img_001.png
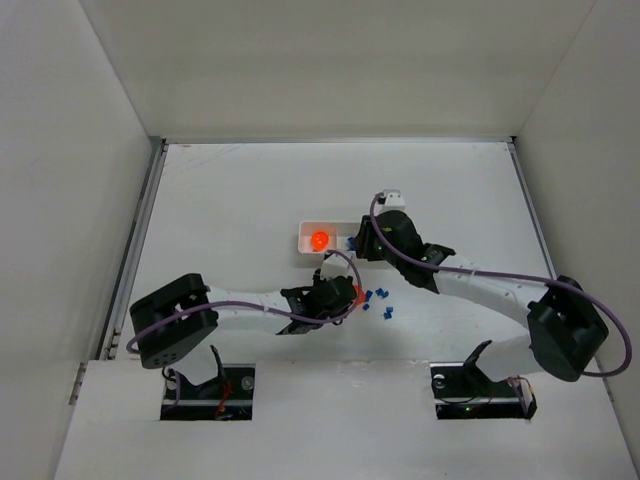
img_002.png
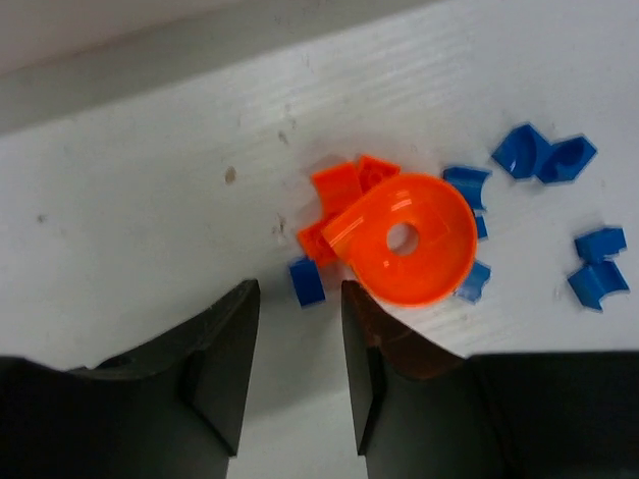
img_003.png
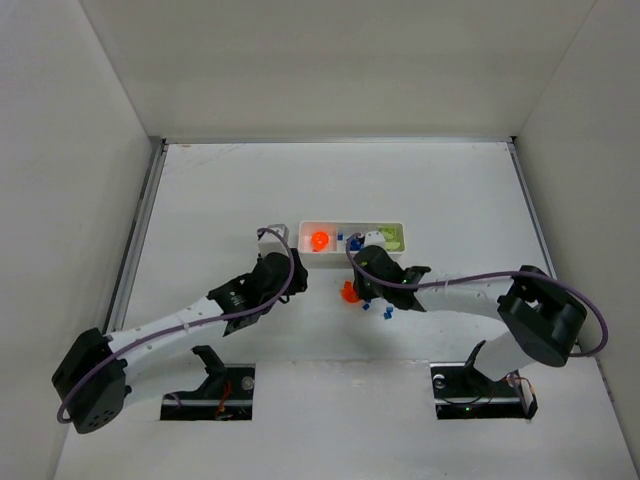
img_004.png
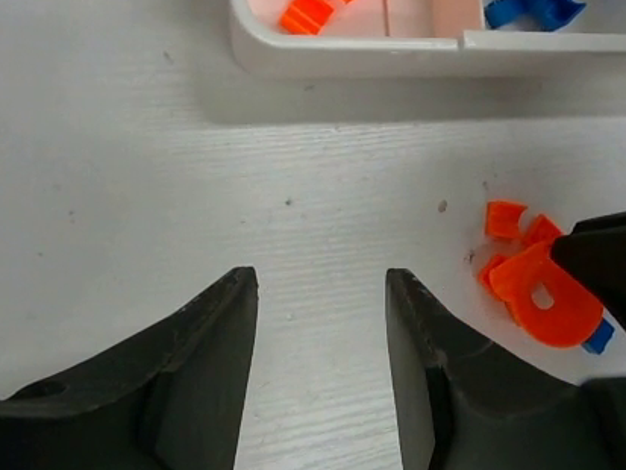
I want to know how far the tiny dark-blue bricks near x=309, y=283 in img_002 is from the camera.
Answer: 14.2 cm
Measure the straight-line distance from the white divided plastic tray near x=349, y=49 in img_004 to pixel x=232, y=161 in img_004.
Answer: 7.2 cm
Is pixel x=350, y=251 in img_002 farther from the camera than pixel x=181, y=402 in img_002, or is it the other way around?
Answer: pixel x=350, y=251 in img_002
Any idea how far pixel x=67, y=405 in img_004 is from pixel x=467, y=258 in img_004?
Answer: 22.2 cm
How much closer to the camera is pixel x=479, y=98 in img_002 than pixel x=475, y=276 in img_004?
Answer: 10.7 cm
